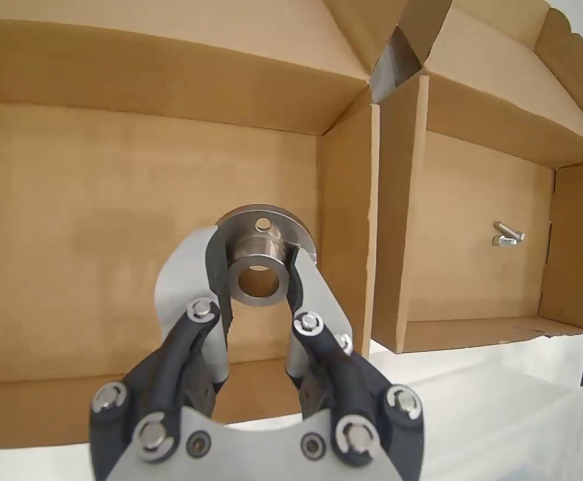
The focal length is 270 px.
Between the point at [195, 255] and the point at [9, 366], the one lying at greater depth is the point at [9, 366].
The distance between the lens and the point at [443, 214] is 311mm.
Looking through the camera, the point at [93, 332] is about 181mm away.
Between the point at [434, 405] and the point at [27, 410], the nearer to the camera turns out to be the point at [27, 410].
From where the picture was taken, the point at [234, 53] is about 155mm away.
